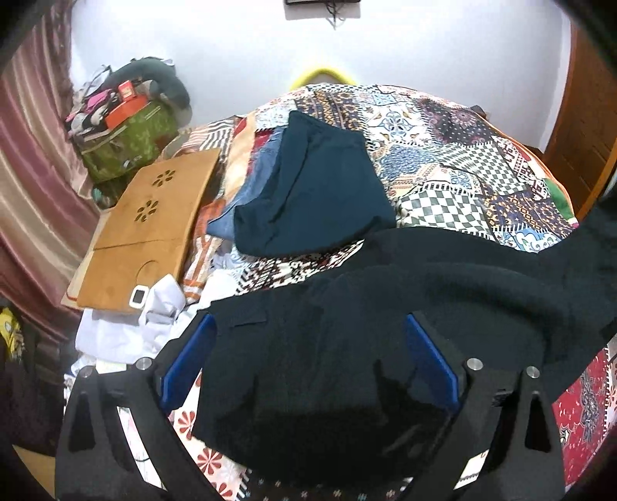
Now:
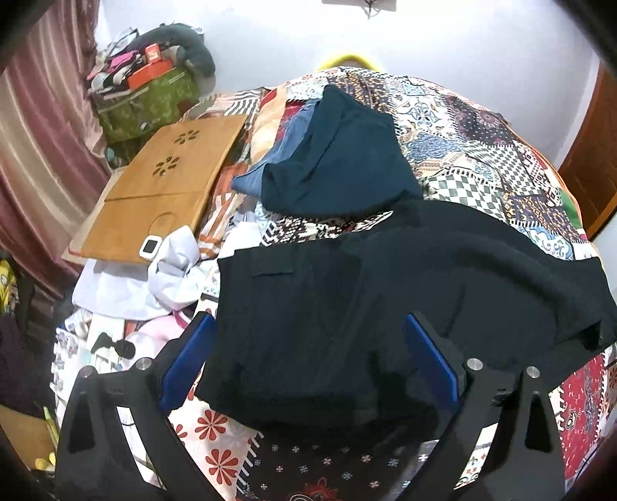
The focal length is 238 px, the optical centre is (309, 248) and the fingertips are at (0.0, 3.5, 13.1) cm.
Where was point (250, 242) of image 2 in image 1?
[225, 290]
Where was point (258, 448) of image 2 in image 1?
[248, 481]
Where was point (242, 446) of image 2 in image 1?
[235, 480]
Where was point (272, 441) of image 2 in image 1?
[259, 476]
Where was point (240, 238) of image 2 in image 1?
[216, 287]
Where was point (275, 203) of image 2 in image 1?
[247, 247]
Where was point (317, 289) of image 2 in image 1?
[291, 336]
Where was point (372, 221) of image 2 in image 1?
[345, 253]
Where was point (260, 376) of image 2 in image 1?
[249, 411]
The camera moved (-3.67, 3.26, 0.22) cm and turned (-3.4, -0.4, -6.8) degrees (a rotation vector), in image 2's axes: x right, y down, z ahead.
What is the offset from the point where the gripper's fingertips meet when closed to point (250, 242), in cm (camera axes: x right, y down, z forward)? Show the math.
In image 1: (225, 290)
Lens distortion: too large to triangulate
Depth ≈ 30.8 cm
Right of the camera ≈ -7.8 cm
Down from the camera ≈ -0.8 cm
From the fingertips = (right, down, depth) − fingertips = (-7.8, -0.8, 30.8) − (0.0, 3.5, 13.1) = (-7.8, -4.3, 17.7) cm
Between the fingers? no
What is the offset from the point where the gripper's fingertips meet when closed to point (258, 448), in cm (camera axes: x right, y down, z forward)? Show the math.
In image 1: (248, 481)
Lens distortion: too large to triangulate
Depth ≈ 13.8 cm
Right of the camera ≈ -4.1 cm
Down from the camera ≈ 16.2 cm
From the fingertips = (right, down, depth) − fingertips = (-4.1, 16.2, 13.8) − (0.0, 3.5, 13.1) = (-4.1, 12.7, 0.7) cm
Between the fingers? no
